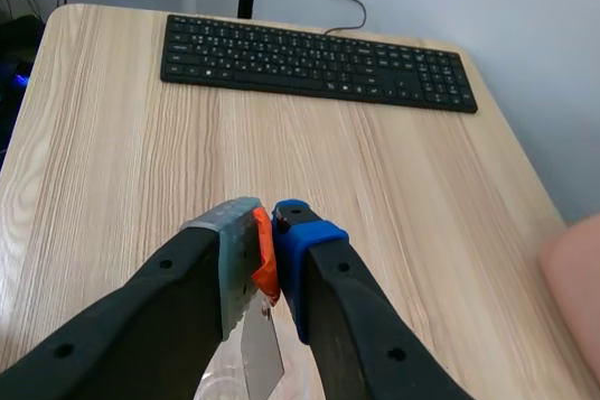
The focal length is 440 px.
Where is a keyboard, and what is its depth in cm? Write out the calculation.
Pixel: (207, 53)
Edge pixels: (163, 47), (468, 82)
Size in the image = √((468 − 163)² + (82 − 47)²) = 307 px
True size ≈ 40.9 cm
Depth = focal length × true size / size in the image = 440 × 40.9 / 307 = 58.6 cm
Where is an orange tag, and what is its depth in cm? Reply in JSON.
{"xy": [264, 277], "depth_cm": 11.5}
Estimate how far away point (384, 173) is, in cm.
49.8
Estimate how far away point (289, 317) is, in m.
0.373
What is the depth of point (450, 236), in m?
0.463
